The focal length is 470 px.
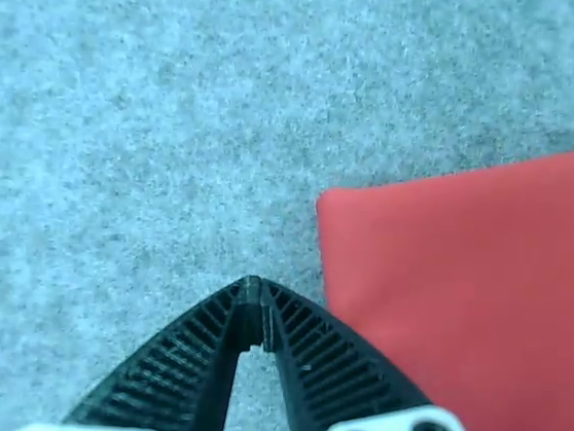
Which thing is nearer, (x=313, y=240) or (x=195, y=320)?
(x=195, y=320)

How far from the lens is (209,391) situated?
0.090m

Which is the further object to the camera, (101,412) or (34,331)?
(34,331)

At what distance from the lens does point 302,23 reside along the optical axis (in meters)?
0.151

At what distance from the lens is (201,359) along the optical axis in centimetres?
9.5

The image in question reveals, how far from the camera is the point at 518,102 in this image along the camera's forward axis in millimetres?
156

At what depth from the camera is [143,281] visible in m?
0.147

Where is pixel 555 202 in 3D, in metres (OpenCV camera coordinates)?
(0.080, -0.004, 0.140)

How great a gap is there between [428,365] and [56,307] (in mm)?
114

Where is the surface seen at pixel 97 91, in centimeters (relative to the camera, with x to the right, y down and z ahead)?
(-5.9, -3.9, 14.7)

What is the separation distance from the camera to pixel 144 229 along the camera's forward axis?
0.147 metres

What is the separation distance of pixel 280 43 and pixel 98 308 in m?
0.101

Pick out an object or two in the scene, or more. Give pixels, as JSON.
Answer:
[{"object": "red shirt", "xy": [479, 290]}]

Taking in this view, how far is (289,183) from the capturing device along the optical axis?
0.493ft

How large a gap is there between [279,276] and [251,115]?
5.2cm

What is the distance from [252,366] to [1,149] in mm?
103

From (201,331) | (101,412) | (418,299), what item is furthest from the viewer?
(418,299)

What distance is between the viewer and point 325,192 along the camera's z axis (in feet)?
0.485
